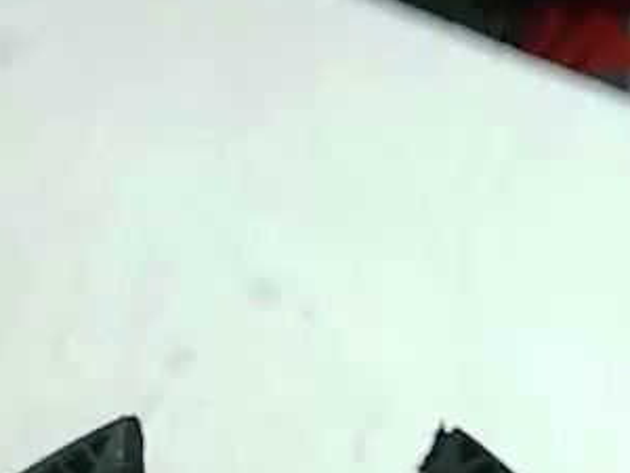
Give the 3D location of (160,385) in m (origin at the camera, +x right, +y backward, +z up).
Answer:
(-0.051, -0.311, -0.050)

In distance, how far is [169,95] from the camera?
0.372m

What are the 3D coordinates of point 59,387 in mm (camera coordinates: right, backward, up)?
(-82, -298, -49)

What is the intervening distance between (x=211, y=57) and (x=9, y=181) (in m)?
0.104

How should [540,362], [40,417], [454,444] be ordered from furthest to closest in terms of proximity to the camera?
[540,362], [40,417], [454,444]

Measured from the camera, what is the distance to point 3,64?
1.151ft

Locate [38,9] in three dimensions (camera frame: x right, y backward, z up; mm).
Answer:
(-109, -369, 90)

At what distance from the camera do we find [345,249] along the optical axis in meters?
0.365

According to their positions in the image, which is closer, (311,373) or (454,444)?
(454,444)

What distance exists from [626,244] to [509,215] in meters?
0.053

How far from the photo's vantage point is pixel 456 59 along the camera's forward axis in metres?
0.436

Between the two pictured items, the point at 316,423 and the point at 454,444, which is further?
the point at 316,423

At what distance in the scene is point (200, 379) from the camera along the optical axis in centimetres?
31.7

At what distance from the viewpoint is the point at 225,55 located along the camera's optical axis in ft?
1.284

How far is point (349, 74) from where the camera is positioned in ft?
1.345

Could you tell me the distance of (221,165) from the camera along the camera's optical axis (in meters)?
0.364

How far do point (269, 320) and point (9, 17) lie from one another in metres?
0.156

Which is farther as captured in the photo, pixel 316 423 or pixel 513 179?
pixel 513 179

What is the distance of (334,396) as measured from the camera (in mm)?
332

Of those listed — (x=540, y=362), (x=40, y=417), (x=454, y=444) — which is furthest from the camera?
(x=540, y=362)

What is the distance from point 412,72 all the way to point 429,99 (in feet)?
0.049

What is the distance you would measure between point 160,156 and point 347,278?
0.276ft

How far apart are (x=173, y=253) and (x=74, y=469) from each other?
220 millimetres
